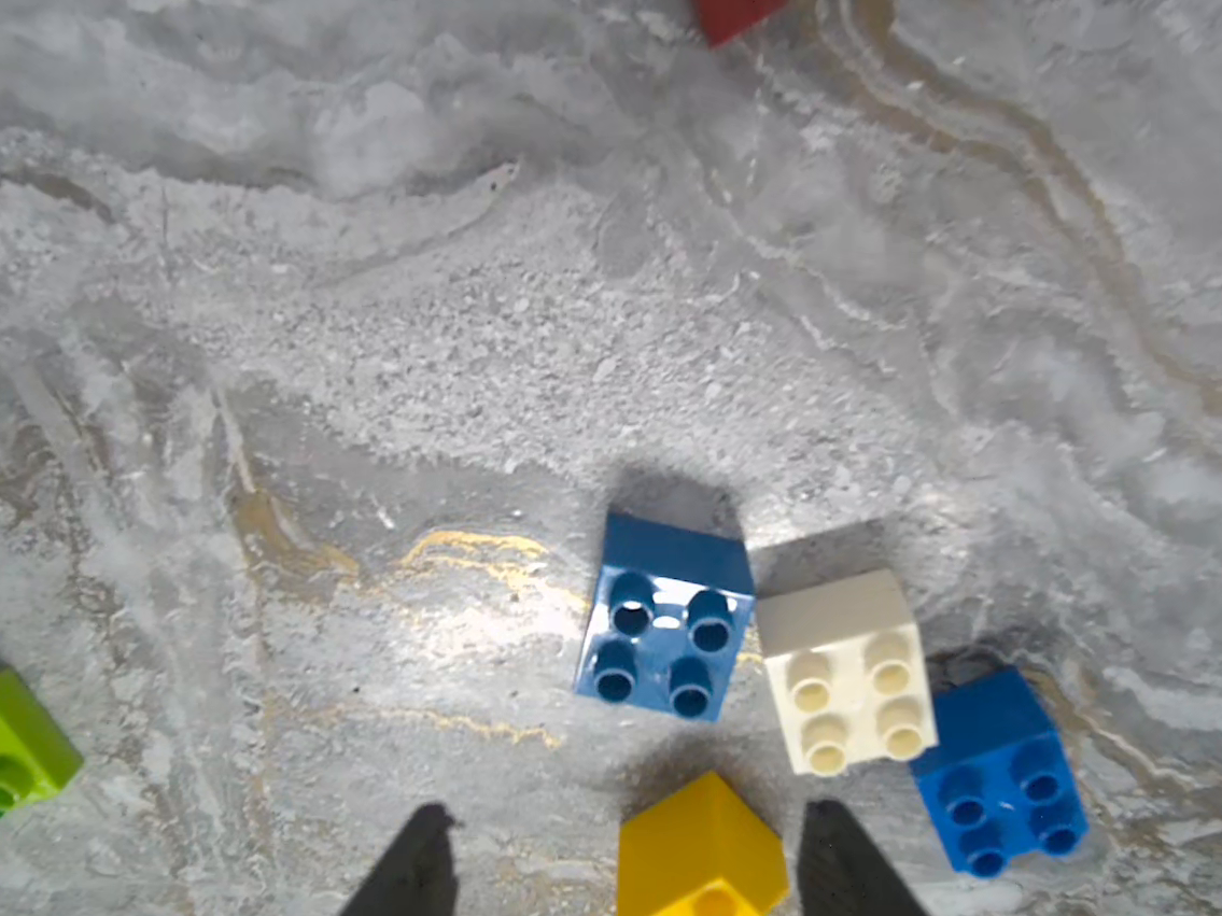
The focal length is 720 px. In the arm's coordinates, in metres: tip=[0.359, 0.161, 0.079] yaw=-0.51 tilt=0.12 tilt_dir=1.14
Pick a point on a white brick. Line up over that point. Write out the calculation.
White brick: pixel (847, 672)
Going straight down, the gripper lands at: (644, 616)
Gap right in the image: about 0.042 m
Gap up in the image: about -0.014 m
Image right, in the arm's axes = (cos(yaw), sin(yaw)) = (cos(-0.51), sin(-0.51)) = (0.873, -0.488)
Image up, in the arm's axes = (-sin(yaw), cos(yaw)) = (0.488, 0.873)
Move = gap right * image right + gap up * image up = 0.042 * (0.873, -0.488) + (-0.014) * (0.488, 0.873) = (0.030, -0.033) m
New position = tip + move = (0.359, 0.161) + (0.030, -0.033) = (0.389, 0.128) m
Distance to move = sqrt(0.030^2 + (-0.033)^2) = 0.045 m
Lined up before the move (within 0.02 m)? 0.045 >= 0.02, so no
